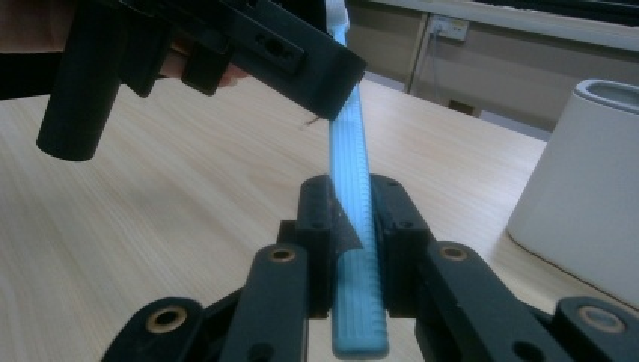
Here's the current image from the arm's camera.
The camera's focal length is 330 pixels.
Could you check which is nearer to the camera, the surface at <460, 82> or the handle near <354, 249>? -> handle near <354, 249>
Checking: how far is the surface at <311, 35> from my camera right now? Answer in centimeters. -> 10.4
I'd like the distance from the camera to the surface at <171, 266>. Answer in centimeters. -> 19.3
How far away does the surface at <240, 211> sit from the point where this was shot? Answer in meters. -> 0.240
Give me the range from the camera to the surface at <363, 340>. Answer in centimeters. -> 6.9
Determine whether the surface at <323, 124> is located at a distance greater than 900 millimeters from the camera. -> No.
